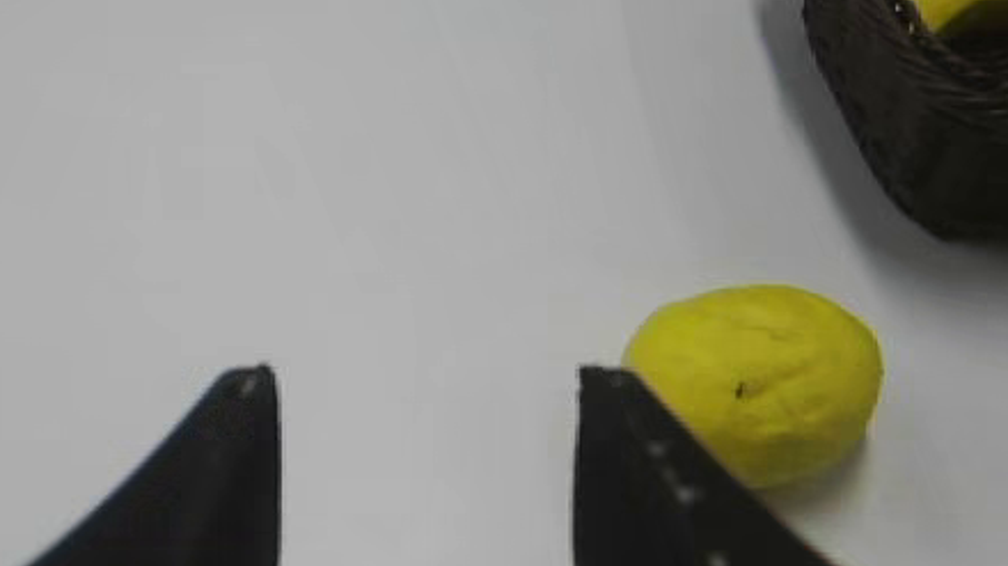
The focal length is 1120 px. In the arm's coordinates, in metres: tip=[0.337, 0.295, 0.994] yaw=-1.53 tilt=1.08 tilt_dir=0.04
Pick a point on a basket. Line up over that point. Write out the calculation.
Basket: at (928, 92)
Going straight down, the gripper lands: below the picture
Offset right in the picture: about 0.178 m
Offset up in the picture: about 0.221 m
Picture right, in the arm's axes = (cos(yaw), sin(yaw)) = (cos(-1.53), sin(-1.53)) = (0.041, -0.999)
Picture up, in the arm's axes = (-sin(yaw), cos(yaw)) = (0.999, 0.041)
Move = offset right * picture right + offset up * picture up = 0.178 * (0.041, -0.999) + 0.221 * (0.999, 0.041) = (0.228, -0.169) m
Goal = tip + move = (0.337, 0.295) + (0.228, -0.169) = (0.565, 0.126) m
Distance to move = sqrt(0.228^2 + (-0.169)^2) = 0.284 m
Lined up before the move (within 0.02 m)? 0.284 >= 0.02, so no
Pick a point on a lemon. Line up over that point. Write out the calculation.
Lemon: at (757, 381)
Going straight down, the gripper lands: below the picture
Offset right in the picture: about 0.109 m
Offset up in the picture: about 0.128 m
Picture right, in the arm's axes = (cos(yaw), sin(yaw)) = (cos(-1.53), sin(-1.53)) = (0.041, -0.999)
Picture up, in the arm's axes = (-sin(yaw), cos(yaw)) = (0.999, 0.041)
Move = offset right * picture right + offset up * picture up = 0.109 * (0.041, -0.999) + 0.128 * (0.999, 0.041) = (0.132, -0.104) m
Goal = tip + move = (0.337, 0.295) + (0.132, -0.104) = (0.469, 0.191) m
Distance to move = sqrt(0.132^2 + (-0.104)^2) = 0.168 m
Lined up before the move (within 0.02 m)? 0.168 >= 0.02, so no
